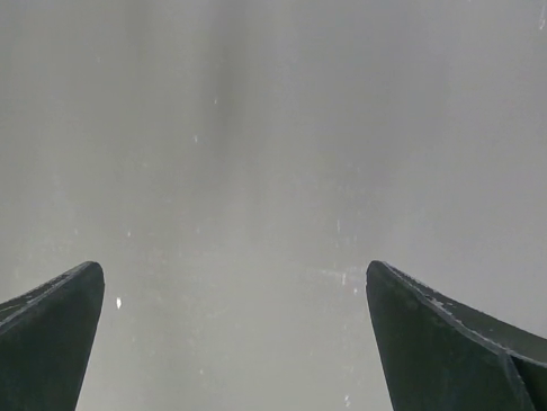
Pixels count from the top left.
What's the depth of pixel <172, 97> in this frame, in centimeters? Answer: 28.8 centimeters
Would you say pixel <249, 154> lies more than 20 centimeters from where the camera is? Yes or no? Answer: Yes
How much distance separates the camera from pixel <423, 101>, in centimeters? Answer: 29.9 centimeters
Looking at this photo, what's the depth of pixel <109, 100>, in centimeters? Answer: 28.6 centimeters
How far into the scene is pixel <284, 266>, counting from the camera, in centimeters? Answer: 31.0 centimeters
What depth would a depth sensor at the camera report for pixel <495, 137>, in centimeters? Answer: 30.5 centimeters
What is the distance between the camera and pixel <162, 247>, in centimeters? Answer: 30.3 centimeters
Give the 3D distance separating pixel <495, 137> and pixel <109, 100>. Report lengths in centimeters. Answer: 26.0 centimeters
